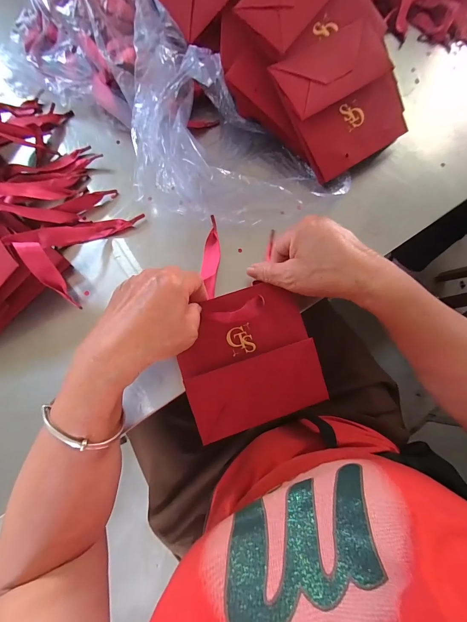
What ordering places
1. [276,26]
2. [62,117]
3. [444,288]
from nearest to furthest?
[276,26] → [62,117] → [444,288]

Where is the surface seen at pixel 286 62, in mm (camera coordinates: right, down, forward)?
(60, -280, 323)

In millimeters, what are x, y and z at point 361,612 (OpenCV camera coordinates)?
(78, 184, 175)

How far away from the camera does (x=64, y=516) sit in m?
0.225

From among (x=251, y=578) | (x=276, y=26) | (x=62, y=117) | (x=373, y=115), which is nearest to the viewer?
(x=251, y=578)

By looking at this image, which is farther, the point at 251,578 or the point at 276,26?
the point at 276,26

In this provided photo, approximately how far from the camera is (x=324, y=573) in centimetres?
19.7

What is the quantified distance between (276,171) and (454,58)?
351 millimetres

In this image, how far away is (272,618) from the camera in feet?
0.617

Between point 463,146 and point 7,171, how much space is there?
59.2 centimetres

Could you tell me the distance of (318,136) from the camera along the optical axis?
34.1cm

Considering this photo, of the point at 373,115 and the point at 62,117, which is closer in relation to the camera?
the point at 373,115

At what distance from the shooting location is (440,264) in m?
1.538

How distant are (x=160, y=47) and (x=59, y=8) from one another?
0.158 metres

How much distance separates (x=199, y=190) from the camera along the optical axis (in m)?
0.341

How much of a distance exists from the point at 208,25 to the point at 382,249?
34.1cm

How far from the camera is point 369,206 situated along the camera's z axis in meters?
0.366

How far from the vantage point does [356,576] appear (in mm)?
187

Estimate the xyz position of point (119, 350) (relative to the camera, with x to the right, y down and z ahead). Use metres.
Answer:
(-0.083, 0.029, 0.208)

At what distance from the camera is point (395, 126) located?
1.213ft

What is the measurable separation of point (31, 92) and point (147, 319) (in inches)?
16.38

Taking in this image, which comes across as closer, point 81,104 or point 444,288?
point 81,104

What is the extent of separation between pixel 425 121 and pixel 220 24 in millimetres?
297
